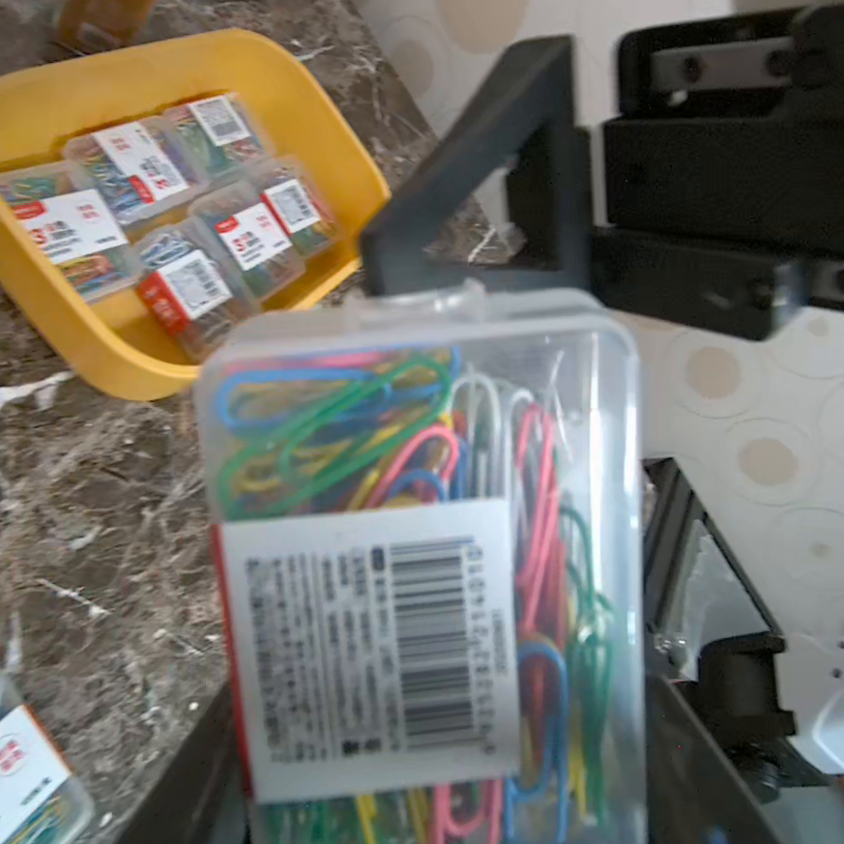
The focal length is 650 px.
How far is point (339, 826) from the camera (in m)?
0.073
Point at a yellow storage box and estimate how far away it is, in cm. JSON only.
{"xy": [49, 102], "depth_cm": 33.6}
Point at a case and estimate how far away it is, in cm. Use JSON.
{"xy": [423, 428], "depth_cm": 6.9}
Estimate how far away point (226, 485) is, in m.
0.069
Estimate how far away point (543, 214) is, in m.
0.167
